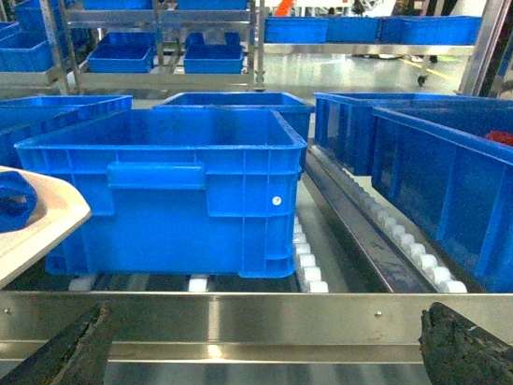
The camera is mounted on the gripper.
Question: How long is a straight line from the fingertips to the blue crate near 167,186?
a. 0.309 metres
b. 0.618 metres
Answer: a. 0.309 metres

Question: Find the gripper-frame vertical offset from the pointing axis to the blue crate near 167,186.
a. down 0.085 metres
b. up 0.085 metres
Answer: a. down 0.085 metres

